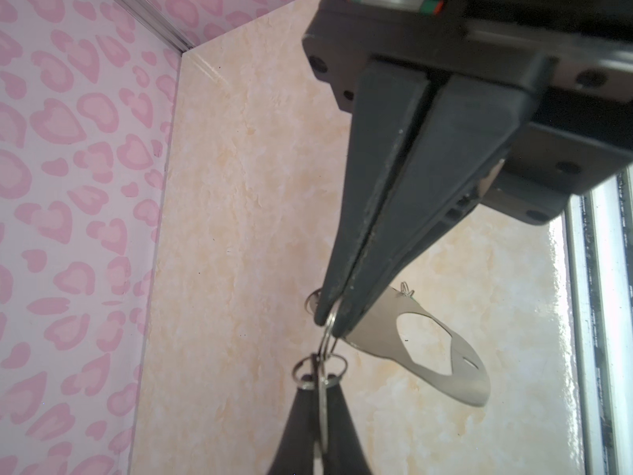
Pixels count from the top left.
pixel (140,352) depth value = 594 mm.
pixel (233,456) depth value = 435 mm.
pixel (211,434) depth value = 461 mm.
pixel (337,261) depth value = 86 mm.
